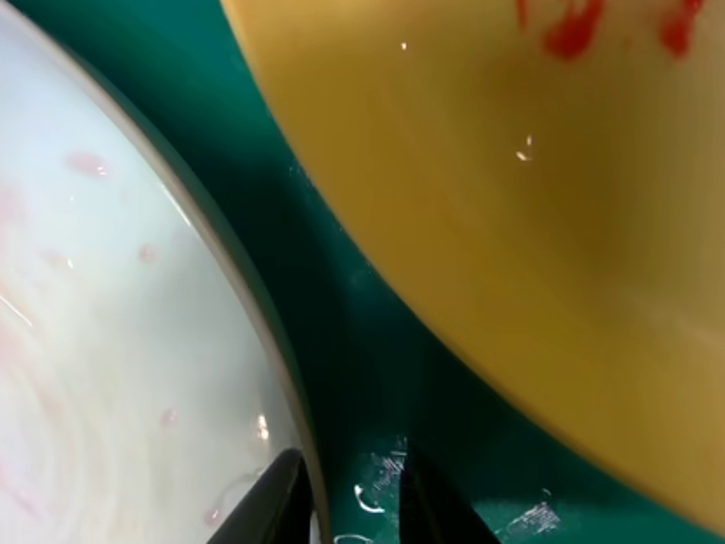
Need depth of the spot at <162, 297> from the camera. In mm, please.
It's roughly 98 mm from the lens.
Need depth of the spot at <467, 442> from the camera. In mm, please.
It's roughly 94 mm from the lens.
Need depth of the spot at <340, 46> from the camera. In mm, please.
It's roughly 76 mm from the lens.
